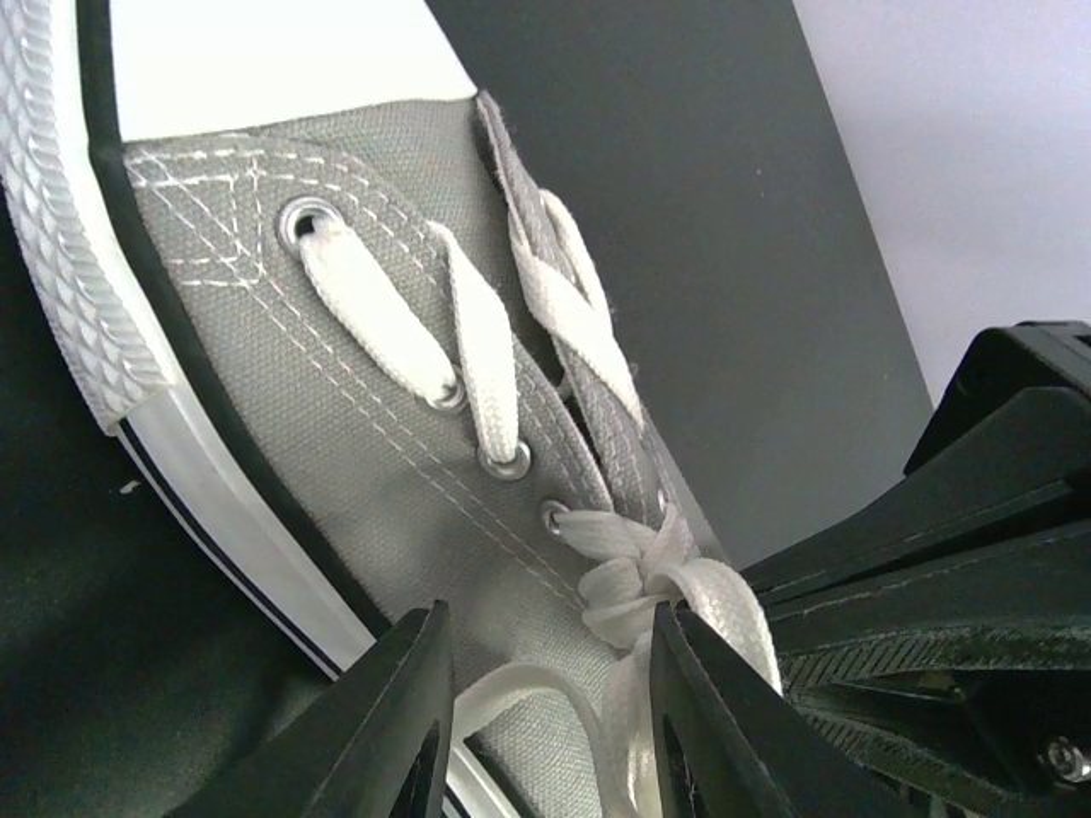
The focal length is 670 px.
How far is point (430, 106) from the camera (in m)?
0.114
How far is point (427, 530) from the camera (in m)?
0.113
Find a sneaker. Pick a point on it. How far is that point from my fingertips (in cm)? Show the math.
Where the fingertips would meet: pixel (550, 644), depth: about 9.6 cm
Sneaker: pixel (331, 319), depth: about 10.3 cm
Forward = object depth - fingertip depth = 10.3 - 9.6 = 0.7 cm
Right of the fingertips: about -3.4 cm
Down from the fingertips: about -4.7 cm
Distance = sqrt(forward^2 + right^2 + down^2) = sqrt(0.7^2 + (-3.4)^2 + (-4.7)^2) = 5.8 cm
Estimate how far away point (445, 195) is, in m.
0.112
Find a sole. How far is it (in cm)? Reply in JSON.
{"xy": [149, 384], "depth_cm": 9.5}
